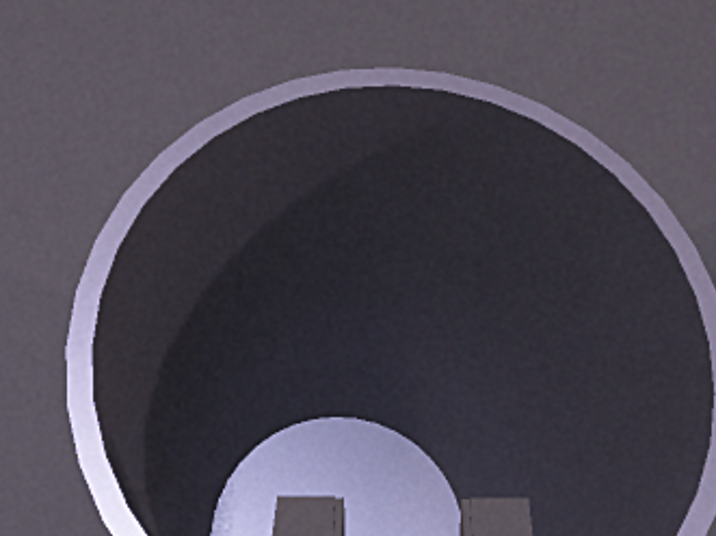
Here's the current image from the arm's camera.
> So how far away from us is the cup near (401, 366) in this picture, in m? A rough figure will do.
Looks like 0.23 m.
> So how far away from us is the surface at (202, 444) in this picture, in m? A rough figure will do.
Looks like 0.22 m.
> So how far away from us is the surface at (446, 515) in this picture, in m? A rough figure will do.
Looks like 0.25 m.
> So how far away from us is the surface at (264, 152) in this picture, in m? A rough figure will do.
Looks like 0.17 m.
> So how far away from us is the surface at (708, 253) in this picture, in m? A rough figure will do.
Looks like 0.29 m.
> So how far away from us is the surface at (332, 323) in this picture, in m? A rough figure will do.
Looks like 0.22 m.
